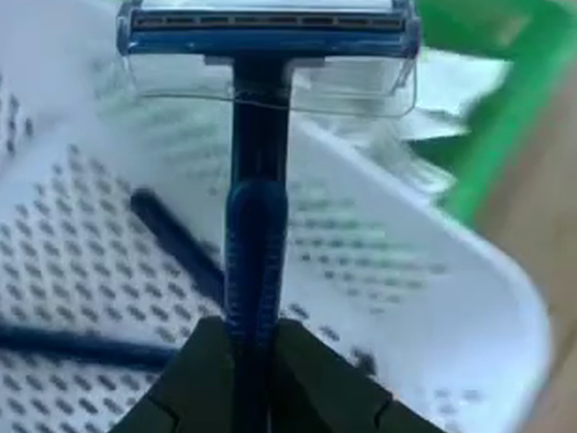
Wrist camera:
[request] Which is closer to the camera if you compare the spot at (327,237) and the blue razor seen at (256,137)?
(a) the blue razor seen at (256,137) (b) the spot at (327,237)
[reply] a
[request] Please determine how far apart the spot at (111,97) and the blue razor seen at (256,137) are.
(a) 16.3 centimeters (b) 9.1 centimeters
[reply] a
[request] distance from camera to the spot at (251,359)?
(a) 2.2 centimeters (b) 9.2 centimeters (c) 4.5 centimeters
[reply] b
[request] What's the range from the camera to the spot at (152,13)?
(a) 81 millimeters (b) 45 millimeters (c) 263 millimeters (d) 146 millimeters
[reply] a
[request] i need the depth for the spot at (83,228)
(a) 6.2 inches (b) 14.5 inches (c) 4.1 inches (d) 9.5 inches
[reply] d
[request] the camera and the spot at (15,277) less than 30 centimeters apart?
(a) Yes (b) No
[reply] a
